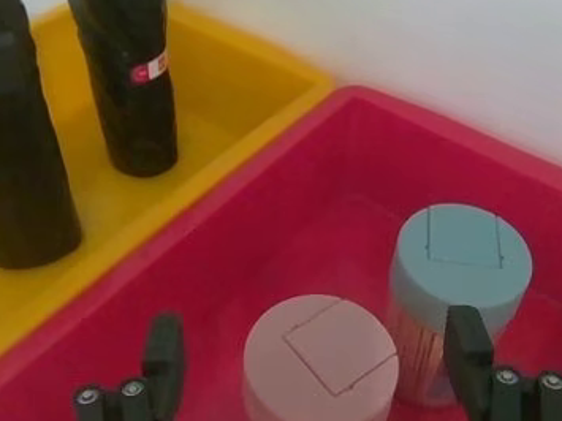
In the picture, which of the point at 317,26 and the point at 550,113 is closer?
the point at 550,113

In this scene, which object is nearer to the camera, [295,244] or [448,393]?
[448,393]

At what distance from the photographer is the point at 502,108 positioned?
0.990ft

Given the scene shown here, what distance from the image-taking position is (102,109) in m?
0.34

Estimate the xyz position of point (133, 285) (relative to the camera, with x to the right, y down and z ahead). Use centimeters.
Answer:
(-5.6, 2.9, 23.9)

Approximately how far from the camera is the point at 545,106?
11.39 inches

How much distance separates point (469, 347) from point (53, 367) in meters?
0.14

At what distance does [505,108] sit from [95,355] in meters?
0.22

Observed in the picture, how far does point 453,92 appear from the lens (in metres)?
0.31

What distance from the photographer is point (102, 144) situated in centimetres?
38.8

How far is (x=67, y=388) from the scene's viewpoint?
0.764 feet

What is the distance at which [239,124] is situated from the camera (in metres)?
0.38

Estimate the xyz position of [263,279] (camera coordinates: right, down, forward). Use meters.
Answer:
(-0.009, 0.035, 0.317)

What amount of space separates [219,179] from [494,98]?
14.1 centimetres

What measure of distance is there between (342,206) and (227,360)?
11.1 cm

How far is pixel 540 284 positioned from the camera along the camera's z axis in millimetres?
306

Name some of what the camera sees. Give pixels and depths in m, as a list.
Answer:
- red bin (539,209): 0.284 m

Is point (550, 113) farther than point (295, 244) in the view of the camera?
No
